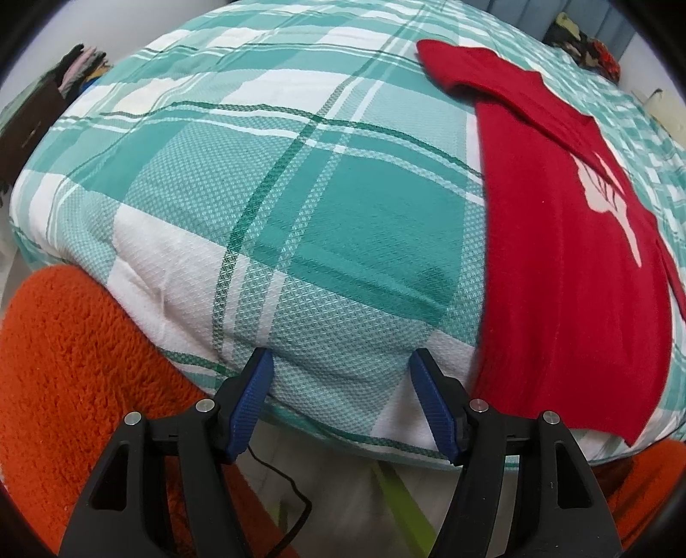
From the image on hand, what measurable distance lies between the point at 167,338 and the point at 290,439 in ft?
1.609

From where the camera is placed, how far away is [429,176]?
4.80 inches

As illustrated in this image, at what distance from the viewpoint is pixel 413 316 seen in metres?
0.102

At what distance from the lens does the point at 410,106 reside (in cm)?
14.6

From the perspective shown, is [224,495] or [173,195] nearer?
[224,495]

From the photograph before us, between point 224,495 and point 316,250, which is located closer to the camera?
point 224,495

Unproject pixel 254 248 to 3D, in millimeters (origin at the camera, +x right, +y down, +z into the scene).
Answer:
(-34, -15, 102)

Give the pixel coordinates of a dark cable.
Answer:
(308, 506)

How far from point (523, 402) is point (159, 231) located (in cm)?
19.0

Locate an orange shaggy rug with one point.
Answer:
[77, 378]

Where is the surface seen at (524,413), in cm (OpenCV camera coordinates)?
(9.0, 6.2, 9.4)

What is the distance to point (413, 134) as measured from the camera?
13.3 cm

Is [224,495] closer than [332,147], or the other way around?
[224,495]

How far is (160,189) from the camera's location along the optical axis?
105 millimetres

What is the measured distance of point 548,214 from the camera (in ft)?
0.404

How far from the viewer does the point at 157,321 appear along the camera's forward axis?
0.115 metres

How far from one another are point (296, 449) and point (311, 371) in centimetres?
50.9

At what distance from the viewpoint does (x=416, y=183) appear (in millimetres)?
119

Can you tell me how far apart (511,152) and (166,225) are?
21.2 centimetres
